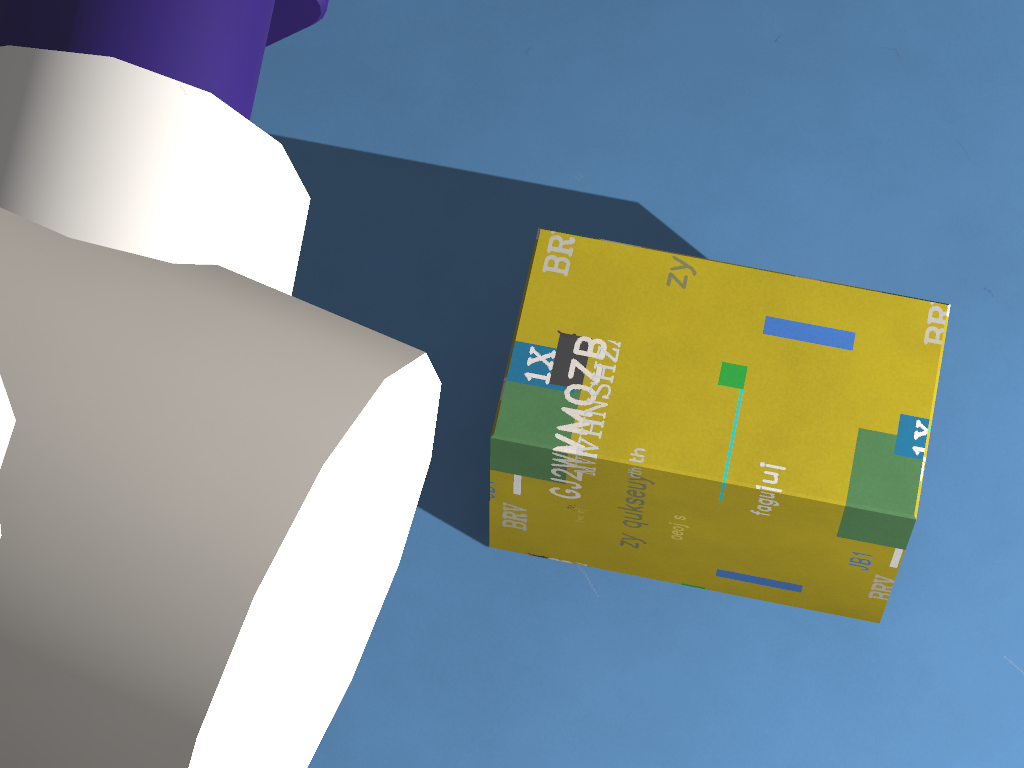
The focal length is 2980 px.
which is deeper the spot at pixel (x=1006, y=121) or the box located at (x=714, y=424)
the spot at pixel (x=1006, y=121)
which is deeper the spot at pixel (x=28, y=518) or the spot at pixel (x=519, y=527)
the spot at pixel (x=519, y=527)
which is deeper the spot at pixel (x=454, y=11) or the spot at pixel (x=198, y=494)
the spot at pixel (x=454, y=11)
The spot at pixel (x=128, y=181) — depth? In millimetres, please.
about 510 millimetres
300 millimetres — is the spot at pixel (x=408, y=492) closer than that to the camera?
no
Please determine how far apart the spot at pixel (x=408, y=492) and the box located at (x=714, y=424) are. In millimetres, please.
about 278 millimetres
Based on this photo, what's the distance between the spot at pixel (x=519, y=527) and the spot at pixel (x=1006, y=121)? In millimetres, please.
about 216 millimetres
